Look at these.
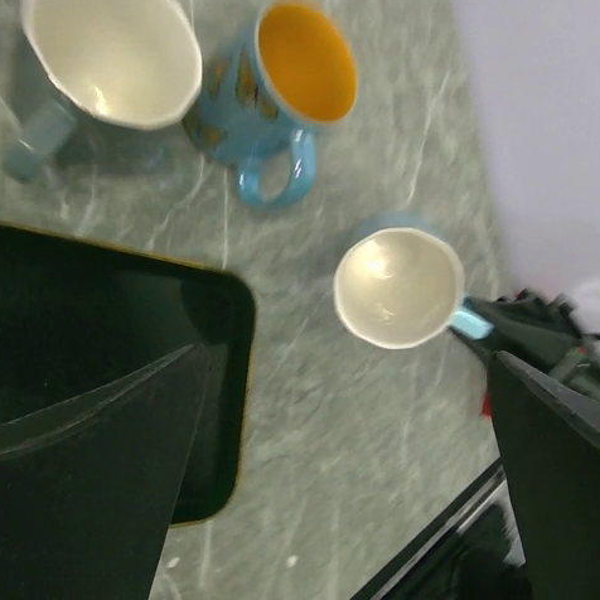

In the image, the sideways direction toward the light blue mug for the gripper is right.
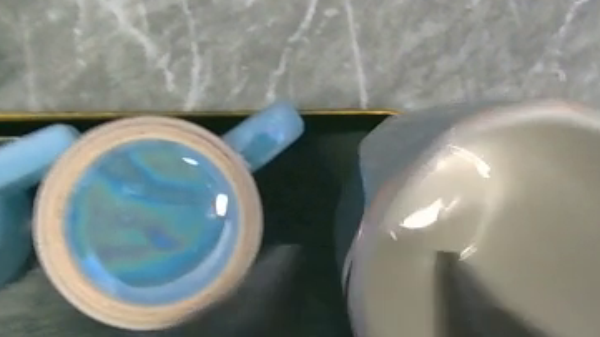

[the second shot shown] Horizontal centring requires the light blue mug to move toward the right.
